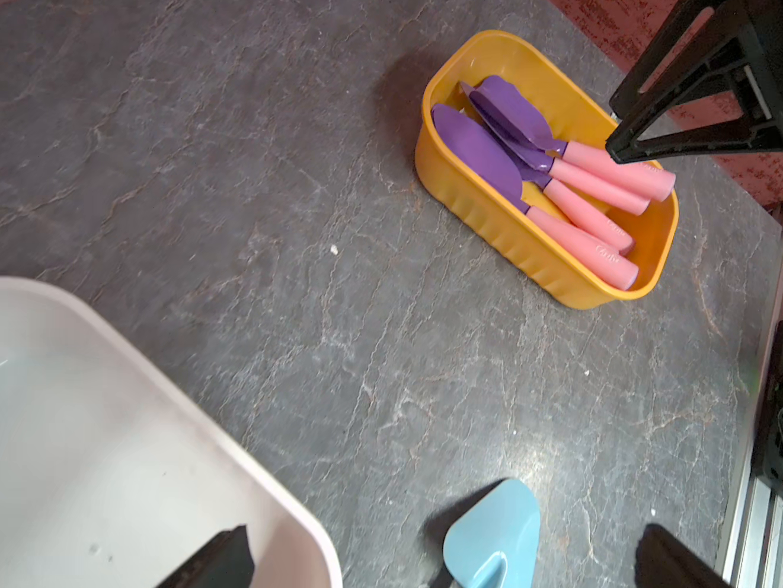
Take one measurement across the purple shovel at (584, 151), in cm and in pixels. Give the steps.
Real size ≈ 19.9 cm
Edges: (473, 89), (665, 197)
Apparent size = √((665 − 473)² + (197 − 89)²) = 220 px
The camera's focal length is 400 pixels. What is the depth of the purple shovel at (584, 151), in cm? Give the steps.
Depth = focal length × real size / apparent size = 400 × 19.9 / 220 = 36.2 cm
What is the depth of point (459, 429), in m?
0.313
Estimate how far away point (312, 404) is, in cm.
28.1
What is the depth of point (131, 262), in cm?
26.7
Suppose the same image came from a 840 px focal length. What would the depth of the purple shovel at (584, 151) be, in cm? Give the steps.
Depth = focal length × real size / apparent size = 840 × 19.9 / 220 = 76.0 cm
